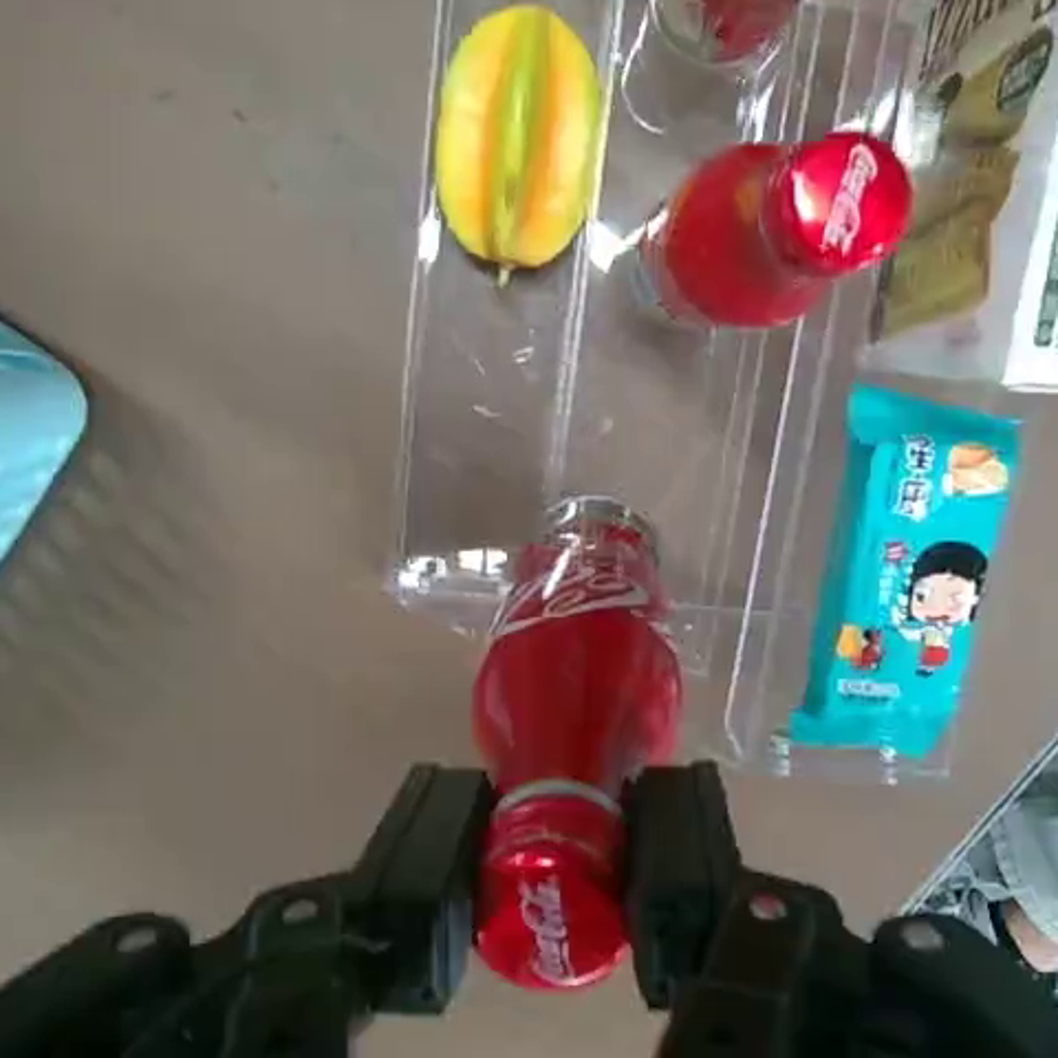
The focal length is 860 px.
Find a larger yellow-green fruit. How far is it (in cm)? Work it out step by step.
Pixel: (514, 133)
Opposite edges: (433, 137), (600, 145)
Apparent span = √((600 − 433)² + (145 − 137)²) = 167 px
True span ≈ 7.1 cm
Distance from the camera = focal length × true span ÷ apparent span = 860 × 7.1 ÷ 167 = 36.6 cm
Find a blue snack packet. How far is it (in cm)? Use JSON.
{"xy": [911, 560], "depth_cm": 27.0}
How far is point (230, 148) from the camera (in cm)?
39.1
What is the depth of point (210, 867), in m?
0.474
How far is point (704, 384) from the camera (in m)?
0.438
